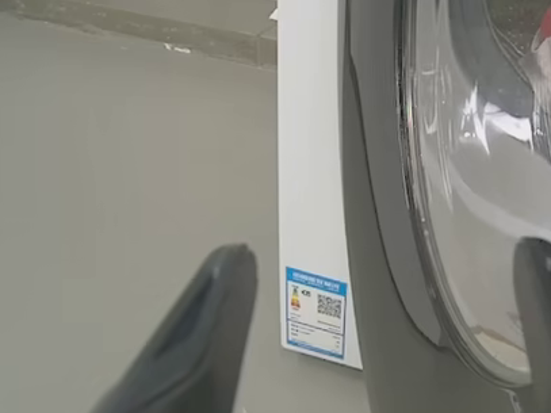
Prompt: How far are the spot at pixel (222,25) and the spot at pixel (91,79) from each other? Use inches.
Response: 9.7

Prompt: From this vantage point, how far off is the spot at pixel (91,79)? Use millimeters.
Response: 1162

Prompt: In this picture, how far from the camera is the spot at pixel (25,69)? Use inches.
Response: 46.6

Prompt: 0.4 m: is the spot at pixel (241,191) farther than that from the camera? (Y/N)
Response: Y

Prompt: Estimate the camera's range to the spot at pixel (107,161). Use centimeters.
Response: 96.6

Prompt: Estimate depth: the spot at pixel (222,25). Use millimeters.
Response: 1228

